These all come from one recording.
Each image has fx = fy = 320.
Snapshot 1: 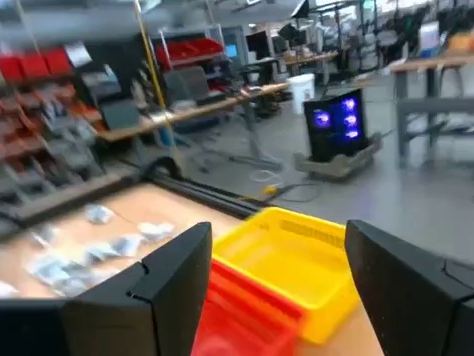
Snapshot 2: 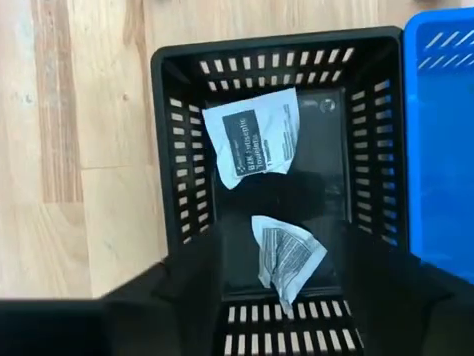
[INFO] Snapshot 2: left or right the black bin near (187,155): Left.
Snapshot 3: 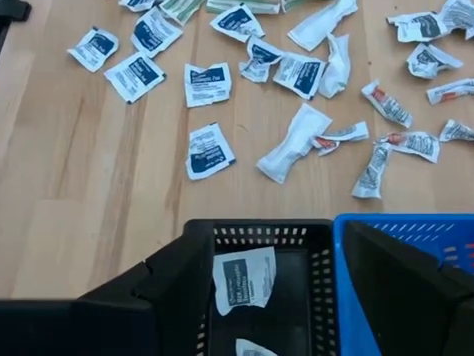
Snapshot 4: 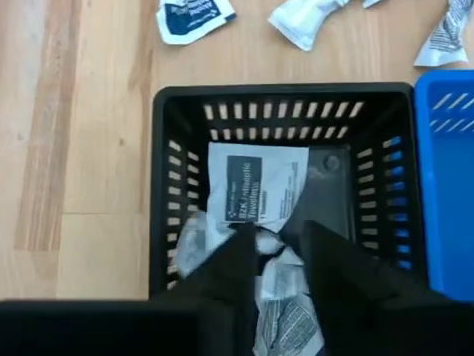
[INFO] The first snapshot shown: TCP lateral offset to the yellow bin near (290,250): Right by 4.3 cm.
